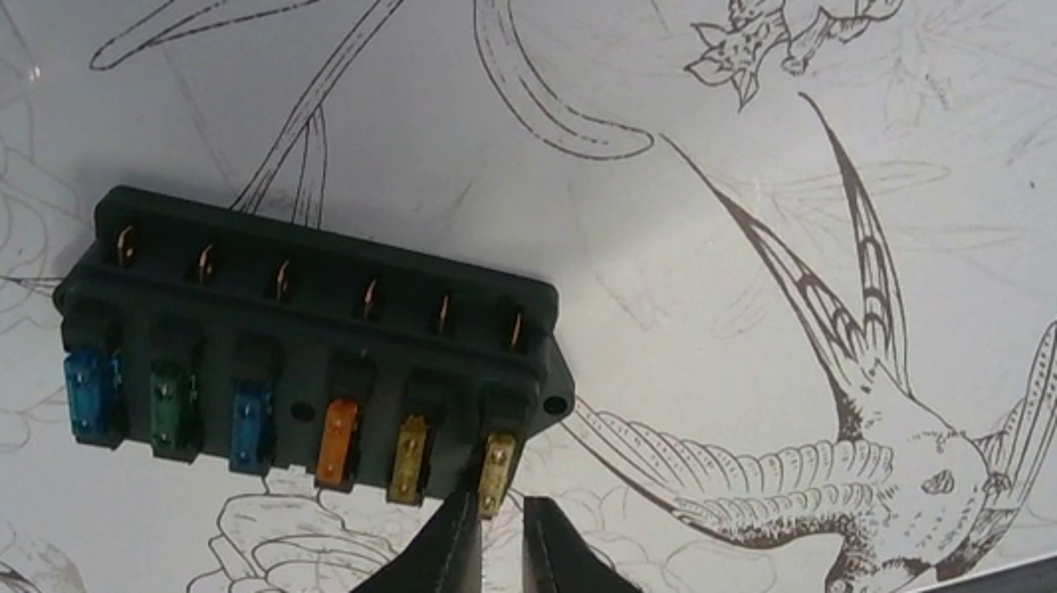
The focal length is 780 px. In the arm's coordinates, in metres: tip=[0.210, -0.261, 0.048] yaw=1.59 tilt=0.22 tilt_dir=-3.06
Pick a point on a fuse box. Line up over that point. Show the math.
Fuse box: pixel (310, 385)
Going straight down, the gripper lands at: (477, 481)
Gap right in the image ≈ -0.033 m
Gap up in the image ≈ 0.018 m
Image right, in the arm's axes = (cos(yaw), sin(yaw)) = (cos(1.59), sin(1.59)) = (-0.019, 1.000)
Image up, in the arm's axes = (-sin(yaw), cos(yaw)) = (-1.000, -0.019)
Move = gap right * image right + gap up * image up = -0.033 * (-0.019, 1.000) + 0.018 * (-1.000, -0.019) = (-0.017, -0.033) m
Goal = tip + move = (0.210, -0.261) + (-0.017, -0.033) = (0.193, -0.294) m
Length of the move = sqrt((-0.017)^2 + (-0.033)^2) = 0.037 m
Lined up already (within 0.02 m)? 0.037 >= 0.02, so no
